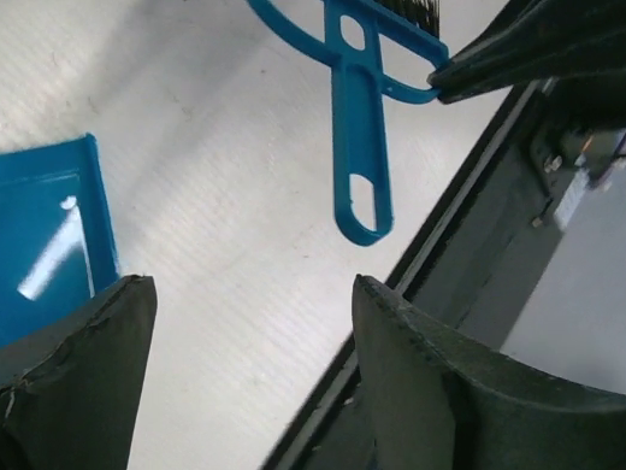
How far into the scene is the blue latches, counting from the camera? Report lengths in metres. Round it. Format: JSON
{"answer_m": null}

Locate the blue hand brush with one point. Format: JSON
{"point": [353, 75]}

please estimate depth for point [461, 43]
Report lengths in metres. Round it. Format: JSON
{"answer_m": 0.42}

